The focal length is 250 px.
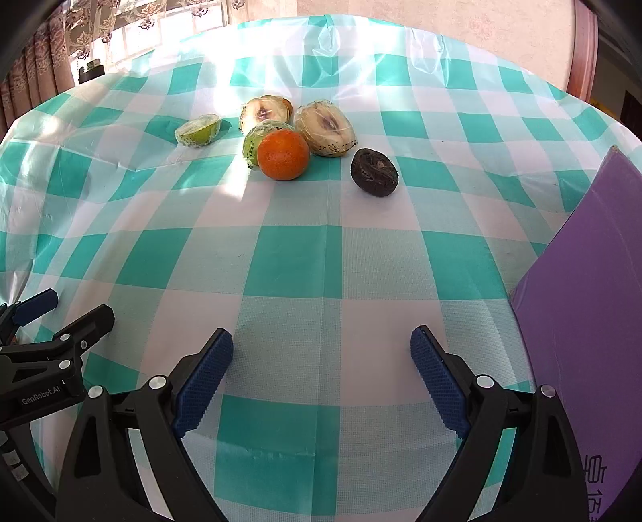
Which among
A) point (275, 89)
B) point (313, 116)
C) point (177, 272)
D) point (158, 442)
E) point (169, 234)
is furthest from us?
point (275, 89)

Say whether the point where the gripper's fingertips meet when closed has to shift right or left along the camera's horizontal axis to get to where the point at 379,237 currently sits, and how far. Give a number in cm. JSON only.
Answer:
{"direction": "right", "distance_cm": 3.7}

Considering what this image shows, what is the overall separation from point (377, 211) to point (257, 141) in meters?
0.127

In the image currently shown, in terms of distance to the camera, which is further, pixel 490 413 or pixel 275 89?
pixel 275 89

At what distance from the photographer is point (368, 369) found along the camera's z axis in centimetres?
11.0

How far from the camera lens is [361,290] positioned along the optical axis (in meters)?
0.137

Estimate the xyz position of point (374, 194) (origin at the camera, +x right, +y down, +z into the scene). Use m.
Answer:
(0.040, -0.056, 0.184)

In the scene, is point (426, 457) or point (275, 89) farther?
point (275, 89)

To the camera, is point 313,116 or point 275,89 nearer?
point 313,116

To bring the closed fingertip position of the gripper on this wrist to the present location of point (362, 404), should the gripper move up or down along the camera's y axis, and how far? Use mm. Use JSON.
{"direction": "down", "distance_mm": 26}

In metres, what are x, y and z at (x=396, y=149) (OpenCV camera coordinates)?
(0.082, -0.130, 0.244)

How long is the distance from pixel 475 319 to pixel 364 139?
22.4cm

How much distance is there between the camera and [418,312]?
127 mm

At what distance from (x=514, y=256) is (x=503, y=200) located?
81 mm

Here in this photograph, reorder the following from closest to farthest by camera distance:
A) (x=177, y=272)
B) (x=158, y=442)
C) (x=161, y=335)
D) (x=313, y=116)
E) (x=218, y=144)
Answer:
(x=158, y=442), (x=161, y=335), (x=177, y=272), (x=313, y=116), (x=218, y=144)

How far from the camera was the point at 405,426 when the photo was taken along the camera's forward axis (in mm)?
92

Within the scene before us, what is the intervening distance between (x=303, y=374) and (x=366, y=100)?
0.352m

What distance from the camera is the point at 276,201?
0.187 metres

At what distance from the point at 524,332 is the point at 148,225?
29.4 centimetres

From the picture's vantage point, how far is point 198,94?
0.914 feet

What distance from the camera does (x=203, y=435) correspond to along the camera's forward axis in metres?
0.087

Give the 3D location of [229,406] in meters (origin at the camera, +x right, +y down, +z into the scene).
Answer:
(-0.044, 0.067, 0.098)

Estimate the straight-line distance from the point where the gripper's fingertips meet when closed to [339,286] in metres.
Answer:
0.028

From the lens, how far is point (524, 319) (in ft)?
0.360

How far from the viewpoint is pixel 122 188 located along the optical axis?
22.4cm

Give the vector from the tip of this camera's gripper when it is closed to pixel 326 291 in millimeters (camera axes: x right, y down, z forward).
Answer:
(1, -23, 8)
